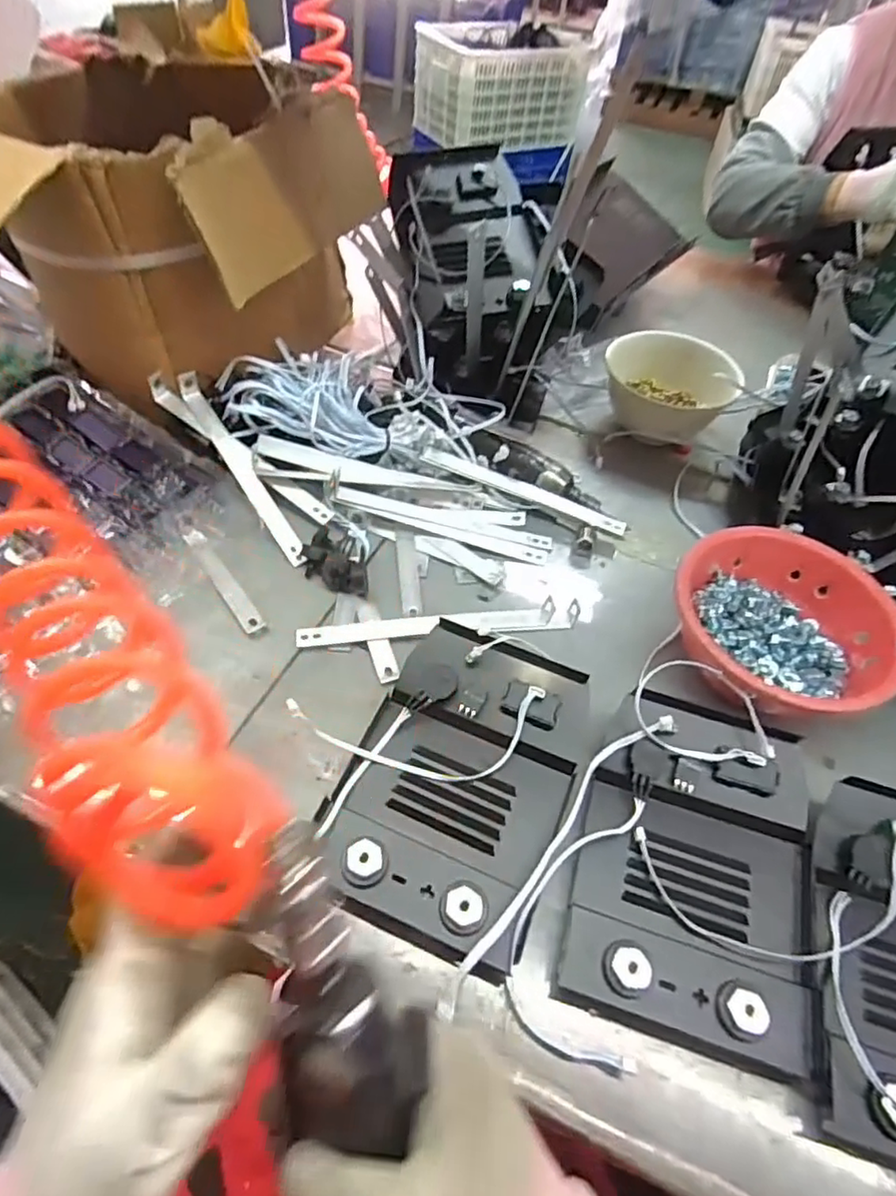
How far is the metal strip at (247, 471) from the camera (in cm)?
59.4
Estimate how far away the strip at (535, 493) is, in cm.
62.8
